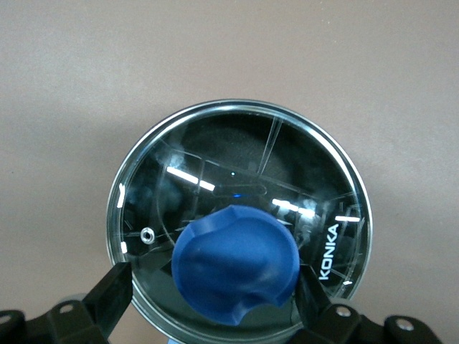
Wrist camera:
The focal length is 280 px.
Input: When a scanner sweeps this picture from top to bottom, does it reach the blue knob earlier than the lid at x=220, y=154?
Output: no
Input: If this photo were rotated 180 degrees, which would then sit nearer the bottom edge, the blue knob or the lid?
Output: the lid
